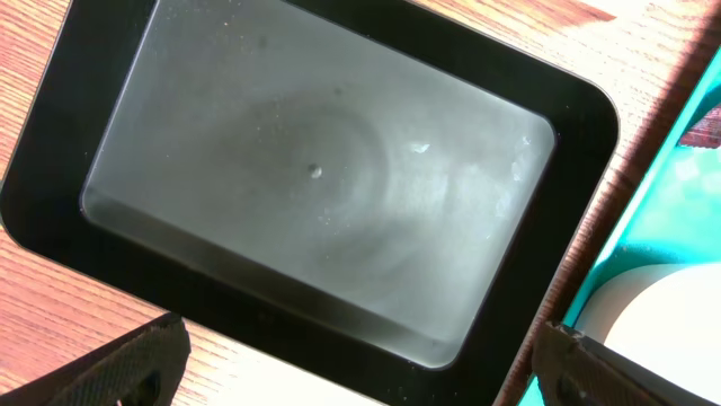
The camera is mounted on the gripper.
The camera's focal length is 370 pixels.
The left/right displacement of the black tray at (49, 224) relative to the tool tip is 0.174 meters left.
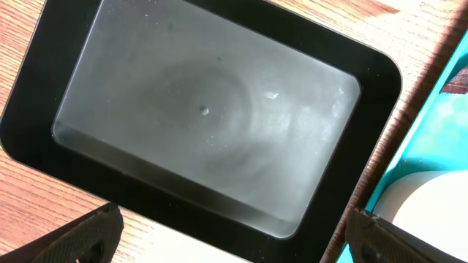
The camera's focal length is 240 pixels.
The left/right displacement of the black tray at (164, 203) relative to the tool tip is 0.061 meters left.
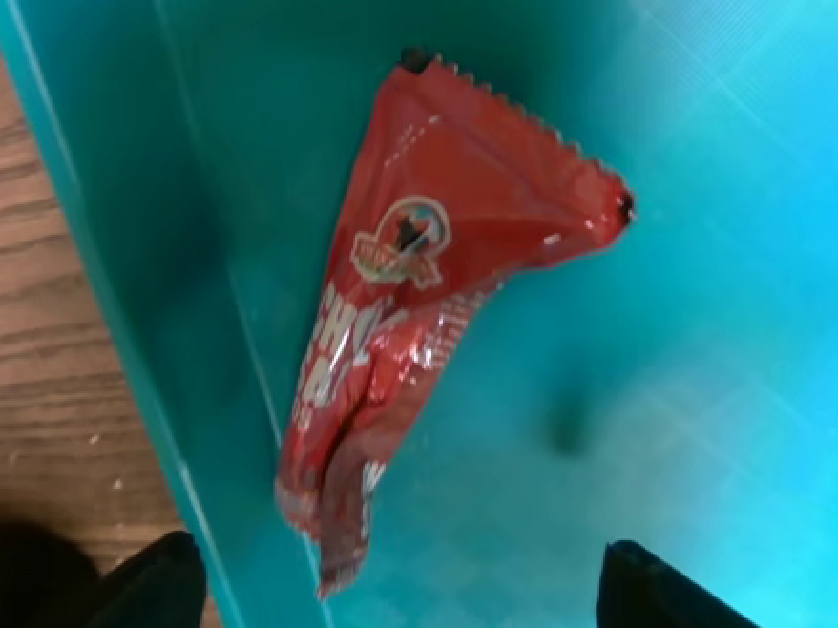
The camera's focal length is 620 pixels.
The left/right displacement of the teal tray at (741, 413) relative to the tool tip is 0.058 meters right.
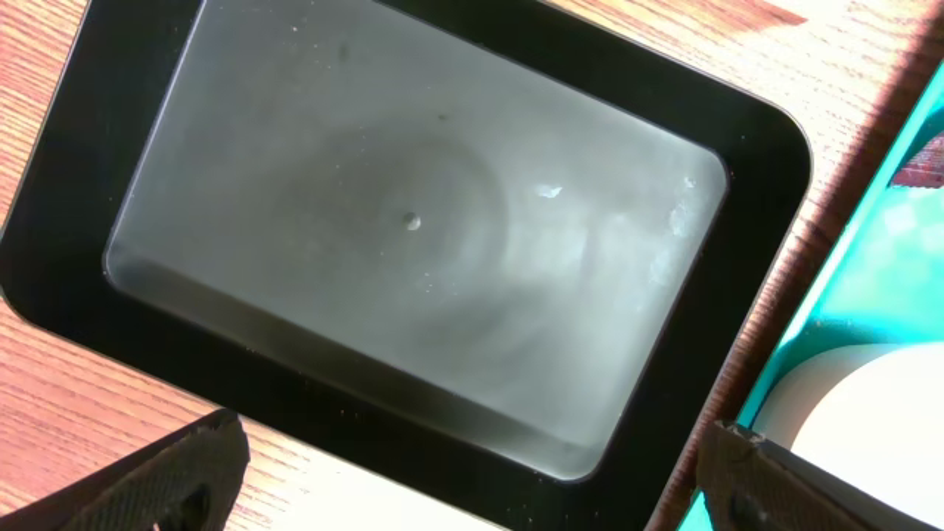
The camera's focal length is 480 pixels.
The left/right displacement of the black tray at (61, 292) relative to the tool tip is 0.174 meters left.
